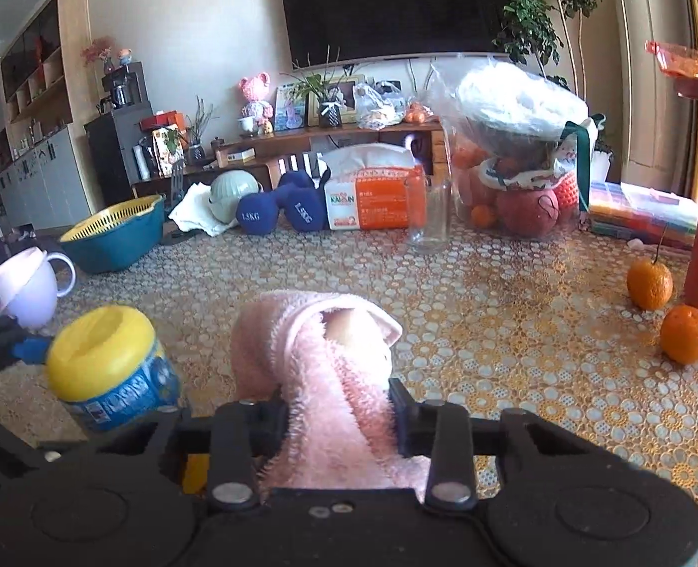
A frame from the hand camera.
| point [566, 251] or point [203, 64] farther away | point [203, 64] |
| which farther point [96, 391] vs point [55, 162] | point [55, 162] |
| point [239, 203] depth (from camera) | 20 in |
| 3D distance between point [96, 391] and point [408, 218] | 15 in |
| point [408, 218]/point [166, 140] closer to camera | point [408, 218] |
